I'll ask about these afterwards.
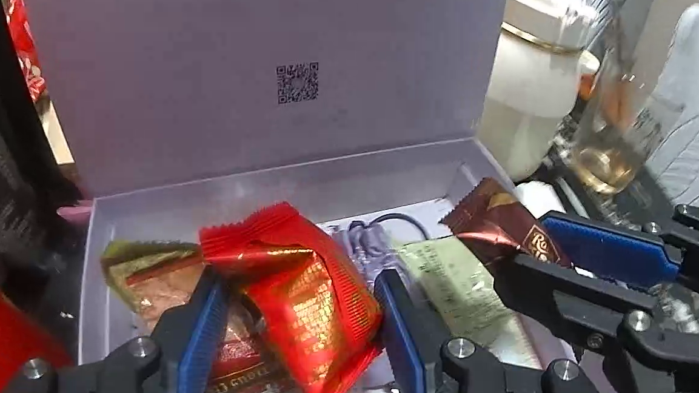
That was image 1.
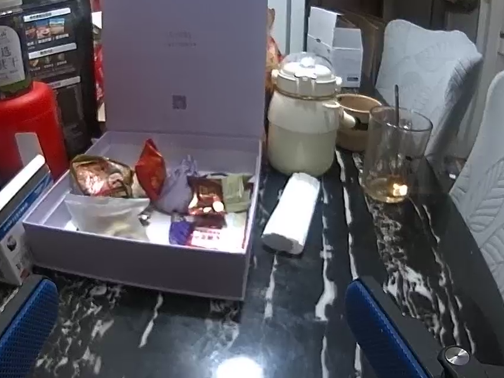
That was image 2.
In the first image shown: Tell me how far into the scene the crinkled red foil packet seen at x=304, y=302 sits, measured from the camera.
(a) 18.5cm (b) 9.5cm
(b)
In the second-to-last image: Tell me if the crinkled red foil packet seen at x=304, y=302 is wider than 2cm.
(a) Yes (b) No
(a)
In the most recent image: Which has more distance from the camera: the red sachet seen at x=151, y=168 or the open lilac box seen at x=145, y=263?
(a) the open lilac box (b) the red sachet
(b)
